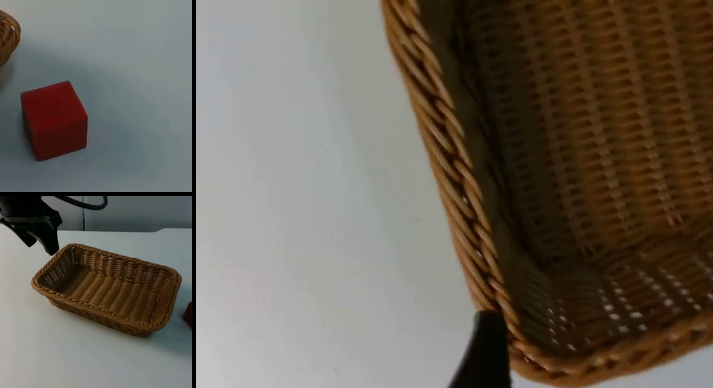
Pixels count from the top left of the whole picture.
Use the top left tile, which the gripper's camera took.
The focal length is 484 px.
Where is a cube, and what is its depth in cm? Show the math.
Position in the image: (54, 120)
Edge pixels: (46, 86), (64, 153)
Size in the image = √((64 - 46)² + (153 - 86)²) = 69 px
Actual size ≈ 6.7 cm
Depth = focal length · actual size / size in the image = 484 · 6.7 / 69 = 47.0 cm
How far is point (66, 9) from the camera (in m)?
0.620
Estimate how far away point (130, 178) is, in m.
0.449
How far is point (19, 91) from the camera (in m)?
0.524
